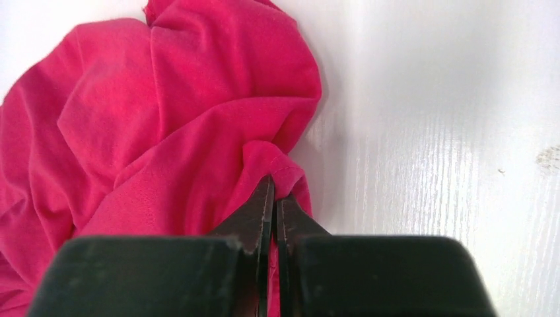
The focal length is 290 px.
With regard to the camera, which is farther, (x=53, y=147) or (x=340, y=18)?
(x=53, y=147)

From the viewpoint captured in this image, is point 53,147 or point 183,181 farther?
point 53,147

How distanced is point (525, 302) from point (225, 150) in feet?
0.587

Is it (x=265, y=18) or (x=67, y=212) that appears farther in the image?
(x=67, y=212)

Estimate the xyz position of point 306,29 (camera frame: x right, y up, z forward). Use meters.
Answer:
(0.015, 0.077, 0.169)

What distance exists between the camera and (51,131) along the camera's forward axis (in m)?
0.185

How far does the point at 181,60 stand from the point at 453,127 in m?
0.148

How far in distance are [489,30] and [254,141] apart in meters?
0.133

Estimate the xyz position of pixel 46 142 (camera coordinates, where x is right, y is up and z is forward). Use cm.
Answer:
(-15.2, 1.1, 18.3)

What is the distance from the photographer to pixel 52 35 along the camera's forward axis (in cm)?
22.8

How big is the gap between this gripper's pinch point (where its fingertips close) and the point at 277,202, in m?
0.033

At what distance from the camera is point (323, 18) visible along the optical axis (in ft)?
0.544

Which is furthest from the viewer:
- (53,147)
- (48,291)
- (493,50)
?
(53,147)

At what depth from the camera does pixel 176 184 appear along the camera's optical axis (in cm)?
14.4

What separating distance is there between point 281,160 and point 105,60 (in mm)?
120

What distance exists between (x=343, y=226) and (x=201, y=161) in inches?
3.66

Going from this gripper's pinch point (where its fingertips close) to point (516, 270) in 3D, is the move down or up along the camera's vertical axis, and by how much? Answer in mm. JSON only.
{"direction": "down", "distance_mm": 42}

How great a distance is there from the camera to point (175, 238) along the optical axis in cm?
3.5

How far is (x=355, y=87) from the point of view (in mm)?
164

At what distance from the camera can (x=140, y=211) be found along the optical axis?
145 millimetres

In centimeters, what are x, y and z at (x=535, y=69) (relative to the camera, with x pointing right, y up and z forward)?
(12.5, 4.4, 13.9)

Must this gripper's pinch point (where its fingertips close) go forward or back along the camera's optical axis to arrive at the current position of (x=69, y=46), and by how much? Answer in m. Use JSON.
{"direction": "forward", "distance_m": 0.040}

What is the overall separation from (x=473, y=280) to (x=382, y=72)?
5.76 inches

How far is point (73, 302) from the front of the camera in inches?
1.19

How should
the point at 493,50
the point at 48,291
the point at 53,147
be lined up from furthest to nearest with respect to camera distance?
the point at 53,147 > the point at 493,50 > the point at 48,291

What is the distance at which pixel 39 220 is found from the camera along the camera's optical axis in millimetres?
198

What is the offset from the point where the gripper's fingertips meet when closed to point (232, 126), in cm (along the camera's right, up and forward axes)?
(-2.3, 3.4, 0.2)
